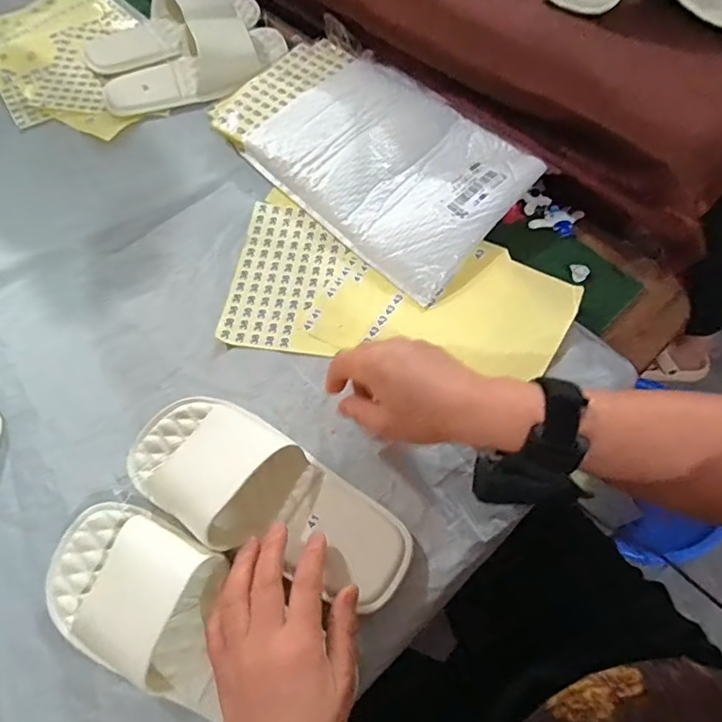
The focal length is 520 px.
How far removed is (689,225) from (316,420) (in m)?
0.354

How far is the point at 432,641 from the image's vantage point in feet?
1.811

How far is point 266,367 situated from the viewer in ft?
1.551

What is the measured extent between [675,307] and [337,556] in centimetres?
38.6

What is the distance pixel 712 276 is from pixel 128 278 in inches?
37.65

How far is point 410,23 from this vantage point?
575 mm

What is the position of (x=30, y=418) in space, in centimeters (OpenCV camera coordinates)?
(-29.2, 5.1, 46.2)

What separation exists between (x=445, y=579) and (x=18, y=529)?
1.107 feet

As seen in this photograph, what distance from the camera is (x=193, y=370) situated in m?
0.477

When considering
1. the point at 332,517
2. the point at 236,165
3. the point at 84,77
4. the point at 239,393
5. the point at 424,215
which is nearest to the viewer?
the point at 332,517

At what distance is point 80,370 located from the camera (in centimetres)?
47.9

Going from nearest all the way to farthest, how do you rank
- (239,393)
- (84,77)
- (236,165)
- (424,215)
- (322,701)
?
(322,701), (239,393), (424,215), (236,165), (84,77)

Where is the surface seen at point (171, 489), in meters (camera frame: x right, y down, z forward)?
(-0.142, 0.097, 0.392)

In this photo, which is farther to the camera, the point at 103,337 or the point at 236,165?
the point at 236,165

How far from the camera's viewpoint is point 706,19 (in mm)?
502

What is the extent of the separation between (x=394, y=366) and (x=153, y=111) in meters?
0.469

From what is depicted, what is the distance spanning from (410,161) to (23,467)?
459 millimetres

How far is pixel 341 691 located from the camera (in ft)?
1.065

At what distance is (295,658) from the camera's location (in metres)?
0.317

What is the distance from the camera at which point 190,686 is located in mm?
364

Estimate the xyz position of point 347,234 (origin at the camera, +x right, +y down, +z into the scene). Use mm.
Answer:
(-14, -126, 523)
